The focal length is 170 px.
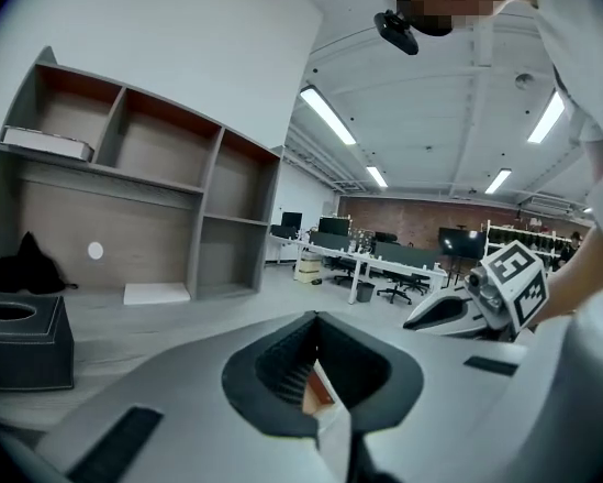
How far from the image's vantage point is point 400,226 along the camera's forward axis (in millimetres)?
4412

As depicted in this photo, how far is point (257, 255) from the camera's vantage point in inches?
26.48

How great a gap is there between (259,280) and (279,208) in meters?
3.782

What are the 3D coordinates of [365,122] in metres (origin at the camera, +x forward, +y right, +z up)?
(2.205, 1.030, 1.947)

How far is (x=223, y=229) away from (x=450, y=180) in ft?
16.568

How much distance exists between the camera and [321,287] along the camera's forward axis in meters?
3.211

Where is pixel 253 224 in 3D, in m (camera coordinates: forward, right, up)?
(0.694, -0.207, 0.069)

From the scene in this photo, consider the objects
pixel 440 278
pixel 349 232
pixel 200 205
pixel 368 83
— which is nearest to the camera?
pixel 200 205

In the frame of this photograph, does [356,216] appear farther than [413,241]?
Yes

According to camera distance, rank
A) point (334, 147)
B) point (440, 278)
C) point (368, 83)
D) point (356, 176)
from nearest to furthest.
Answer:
point (368, 83) → point (440, 278) → point (334, 147) → point (356, 176)

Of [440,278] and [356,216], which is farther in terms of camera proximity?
[356,216]

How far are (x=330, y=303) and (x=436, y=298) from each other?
8.285 feet

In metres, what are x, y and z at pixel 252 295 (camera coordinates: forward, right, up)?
(0.616, -0.189, -0.207)

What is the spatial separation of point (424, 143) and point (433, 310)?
342.3 cm

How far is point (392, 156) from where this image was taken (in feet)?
9.855

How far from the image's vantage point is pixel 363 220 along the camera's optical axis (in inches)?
203.00

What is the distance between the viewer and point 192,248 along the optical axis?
0.469m

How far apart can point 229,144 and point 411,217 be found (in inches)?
199.73

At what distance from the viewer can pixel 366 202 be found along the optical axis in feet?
16.723

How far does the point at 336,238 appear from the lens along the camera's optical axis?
2775 mm

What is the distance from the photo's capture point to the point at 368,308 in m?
2.487

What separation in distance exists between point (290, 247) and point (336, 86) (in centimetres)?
396.7

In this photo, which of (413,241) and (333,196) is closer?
(413,241)
